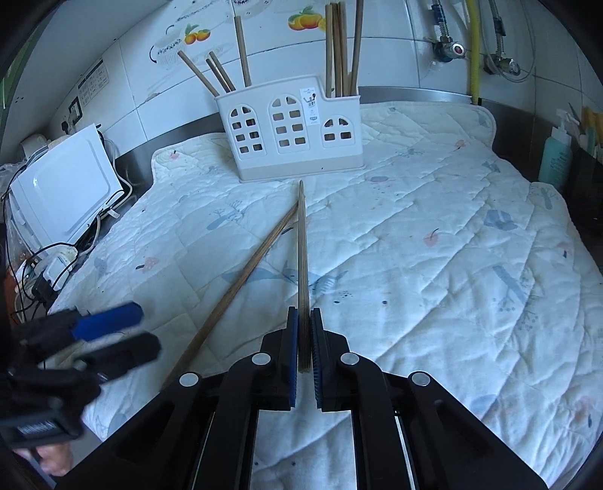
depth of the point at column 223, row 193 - 32.5cm
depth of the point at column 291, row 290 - 16.8cm
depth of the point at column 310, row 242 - 20.2cm
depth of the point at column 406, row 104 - 32.0cm
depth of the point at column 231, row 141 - 29.8cm
